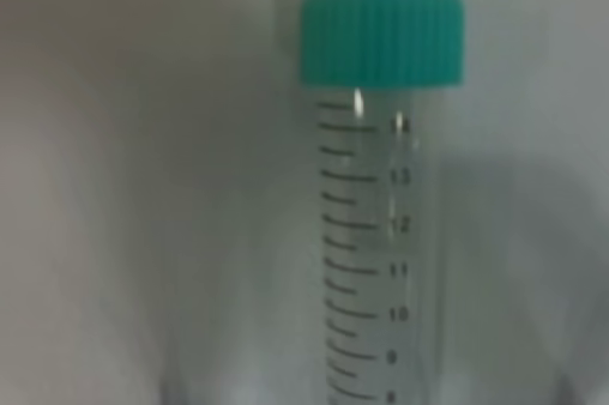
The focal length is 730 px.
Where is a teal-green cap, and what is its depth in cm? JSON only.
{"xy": [365, 38], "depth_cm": 10.0}
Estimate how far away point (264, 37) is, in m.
0.11
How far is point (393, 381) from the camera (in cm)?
11.9
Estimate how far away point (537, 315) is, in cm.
12.1
